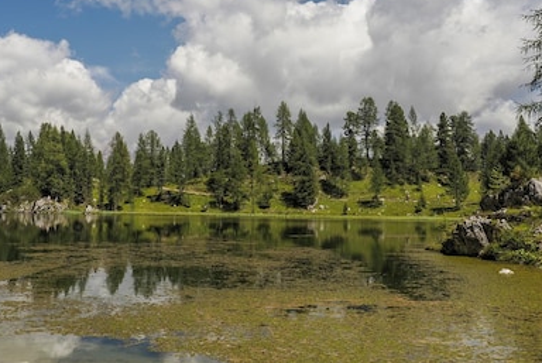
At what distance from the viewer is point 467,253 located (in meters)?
51.9

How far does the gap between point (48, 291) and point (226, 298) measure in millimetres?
9892

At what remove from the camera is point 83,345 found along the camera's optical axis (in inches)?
759

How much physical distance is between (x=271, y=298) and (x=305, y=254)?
24.0 m

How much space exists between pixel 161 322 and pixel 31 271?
19.0 m

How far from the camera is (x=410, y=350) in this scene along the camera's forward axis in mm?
18760

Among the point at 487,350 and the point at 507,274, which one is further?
the point at 507,274

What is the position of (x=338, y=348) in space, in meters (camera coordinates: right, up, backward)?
(2.20, -5.51, -19.05)

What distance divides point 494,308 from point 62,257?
35067mm

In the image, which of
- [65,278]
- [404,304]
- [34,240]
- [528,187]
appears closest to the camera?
[404,304]

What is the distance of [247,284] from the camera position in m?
33.6

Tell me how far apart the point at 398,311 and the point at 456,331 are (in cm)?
401

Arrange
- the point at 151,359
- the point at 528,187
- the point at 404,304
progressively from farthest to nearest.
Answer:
1. the point at 528,187
2. the point at 404,304
3. the point at 151,359

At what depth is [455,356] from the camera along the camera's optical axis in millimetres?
18086

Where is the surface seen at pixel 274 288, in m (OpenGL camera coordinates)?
(0.15, -6.06, -32.12)

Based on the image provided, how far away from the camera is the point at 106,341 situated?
1998 cm

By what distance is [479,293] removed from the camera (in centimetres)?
3069

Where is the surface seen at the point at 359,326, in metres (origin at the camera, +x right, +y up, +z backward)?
(3.40, -5.63, -22.31)

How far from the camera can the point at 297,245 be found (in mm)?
64710

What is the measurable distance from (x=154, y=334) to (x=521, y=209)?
3871 cm

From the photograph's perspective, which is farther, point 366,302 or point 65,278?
point 65,278

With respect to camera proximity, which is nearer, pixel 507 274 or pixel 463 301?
pixel 463 301

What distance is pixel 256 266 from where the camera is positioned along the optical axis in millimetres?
43012
